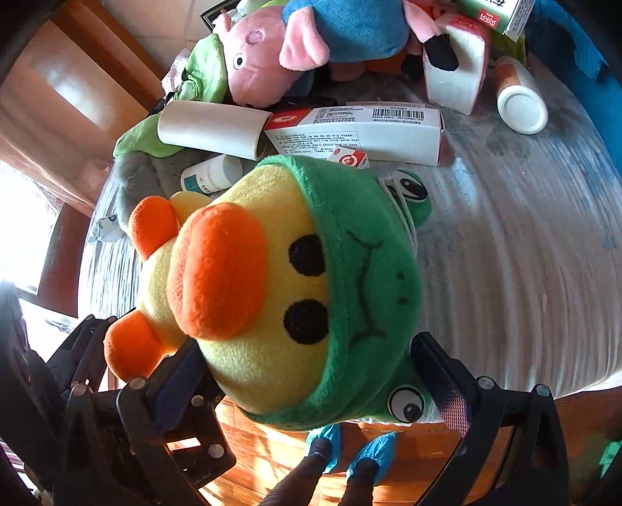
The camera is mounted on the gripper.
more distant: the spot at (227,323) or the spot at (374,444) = The spot at (374,444).
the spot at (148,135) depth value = 18.1 centimeters.
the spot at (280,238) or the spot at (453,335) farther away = The spot at (453,335).
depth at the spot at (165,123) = 15.3 centimeters.
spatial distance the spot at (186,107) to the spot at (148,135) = 6.9 centimeters.
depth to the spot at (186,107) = 15.4 centimeters.
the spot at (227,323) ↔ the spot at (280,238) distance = 3.0 centimeters.
